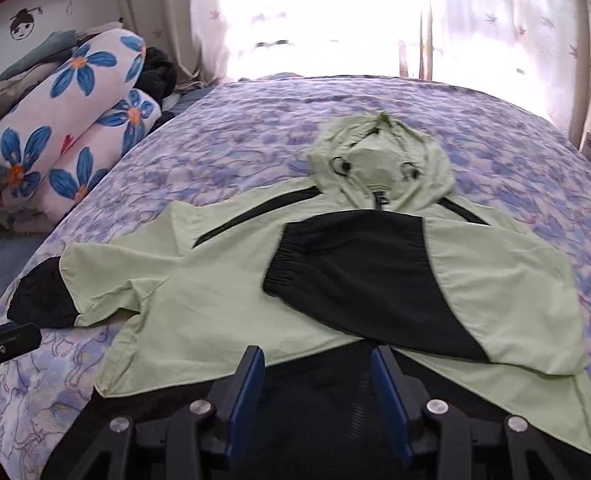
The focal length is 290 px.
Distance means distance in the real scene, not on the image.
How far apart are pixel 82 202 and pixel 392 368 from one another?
30.95 inches

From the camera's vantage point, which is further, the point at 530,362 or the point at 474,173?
the point at 474,173

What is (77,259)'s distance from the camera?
0.37m

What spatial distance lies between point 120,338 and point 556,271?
561mm

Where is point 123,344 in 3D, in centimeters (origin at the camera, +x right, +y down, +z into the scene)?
(-19.6, 10.9, 26.1)

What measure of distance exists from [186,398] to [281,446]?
0.10m

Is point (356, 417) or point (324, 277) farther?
point (324, 277)

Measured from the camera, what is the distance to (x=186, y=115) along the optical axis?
0.90 meters

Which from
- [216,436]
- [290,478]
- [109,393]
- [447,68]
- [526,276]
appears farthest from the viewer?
[447,68]

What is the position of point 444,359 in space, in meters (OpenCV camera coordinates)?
(0.137, 0.107, 0.219)

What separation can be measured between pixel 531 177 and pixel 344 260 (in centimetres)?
49.1

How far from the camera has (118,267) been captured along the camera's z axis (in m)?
0.34

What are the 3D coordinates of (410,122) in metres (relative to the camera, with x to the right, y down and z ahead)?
(0.271, -0.297, 0.615)

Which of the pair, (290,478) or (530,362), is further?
(530,362)

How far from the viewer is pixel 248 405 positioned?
0.08 meters

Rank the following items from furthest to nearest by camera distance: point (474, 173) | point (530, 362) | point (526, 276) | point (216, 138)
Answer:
point (216, 138)
point (474, 173)
point (526, 276)
point (530, 362)

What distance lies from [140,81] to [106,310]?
0.96 meters

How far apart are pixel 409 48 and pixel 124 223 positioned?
125.1 cm

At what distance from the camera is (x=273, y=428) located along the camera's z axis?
192 millimetres

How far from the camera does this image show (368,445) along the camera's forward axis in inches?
6.64

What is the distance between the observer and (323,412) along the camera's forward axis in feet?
0.66

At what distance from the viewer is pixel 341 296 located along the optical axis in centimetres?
28.3

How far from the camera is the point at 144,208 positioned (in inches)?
19.56
